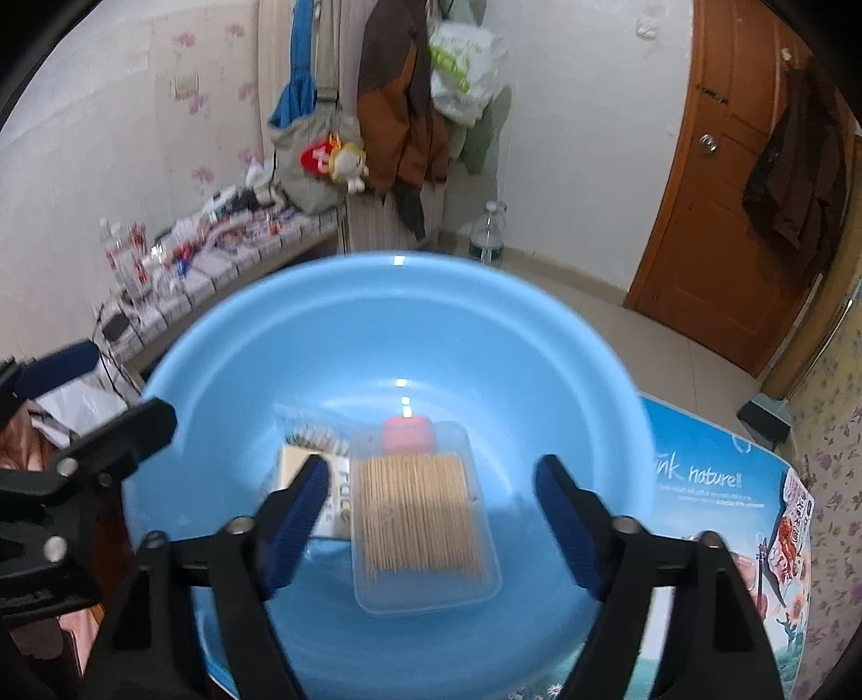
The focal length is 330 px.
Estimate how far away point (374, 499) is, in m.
0.15
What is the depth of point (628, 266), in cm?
122.1
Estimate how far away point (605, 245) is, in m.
1.22
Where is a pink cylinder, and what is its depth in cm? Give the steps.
Location: (408, 434)
Endpoints: (380, 436), (434, 434)
Span in the image = √((434 − 380)² + (436 − 434)²) = 54 px
Actual span ≈ 3.2 cm
Distance from the camera = focal length × actual span / span in the image = 330 × 3.2 / 54 = 19.6 cm
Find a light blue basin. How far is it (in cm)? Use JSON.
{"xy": [539, 345], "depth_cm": 18.9}
